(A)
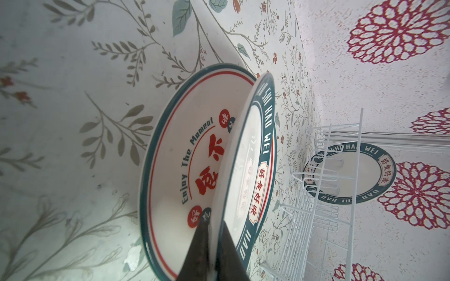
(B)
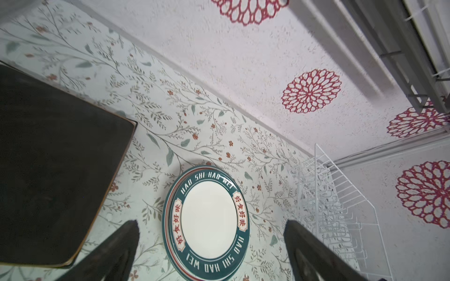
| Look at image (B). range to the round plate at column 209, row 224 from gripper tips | 263 mm |
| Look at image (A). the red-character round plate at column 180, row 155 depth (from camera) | 122 mm |
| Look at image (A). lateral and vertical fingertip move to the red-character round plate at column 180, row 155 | 23 mm left and 23 mm up |
